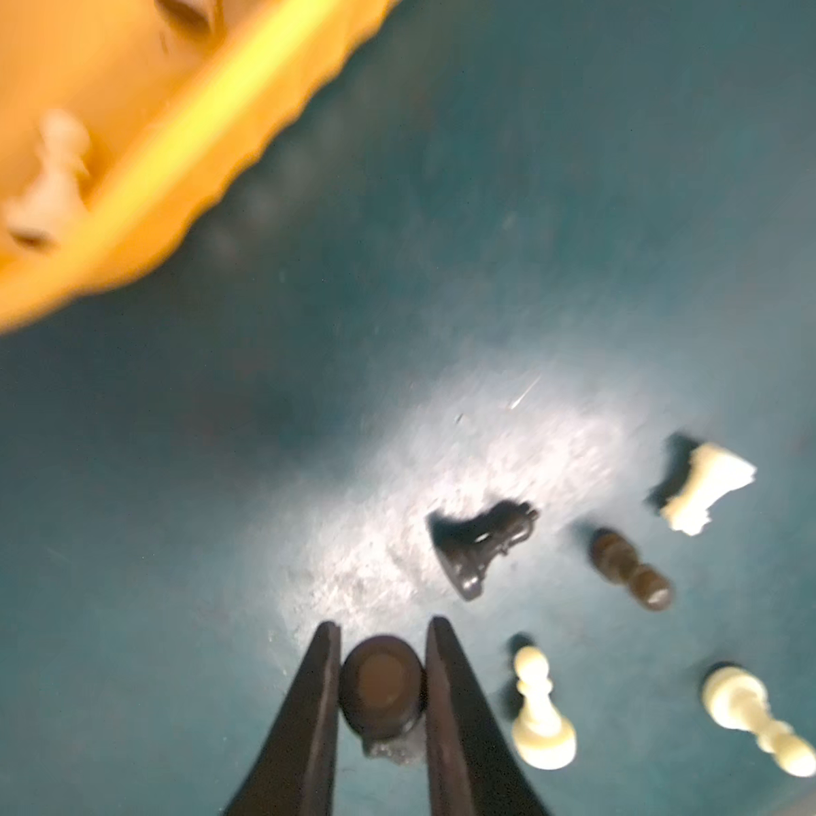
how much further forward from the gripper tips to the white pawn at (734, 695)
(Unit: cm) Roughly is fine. 4 centimeters along the approach axis.
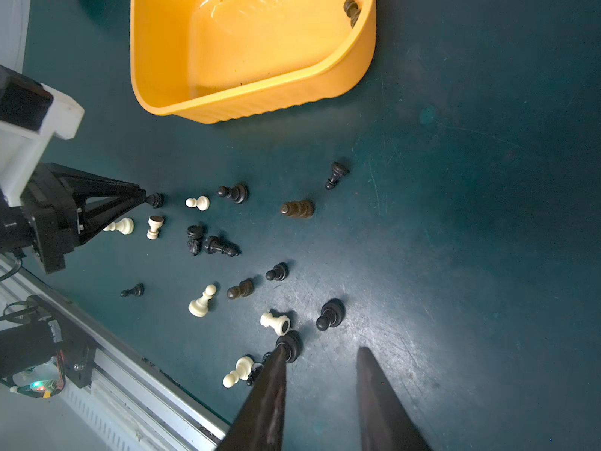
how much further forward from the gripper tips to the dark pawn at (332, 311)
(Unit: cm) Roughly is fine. 11 centimeters along the approach axis.
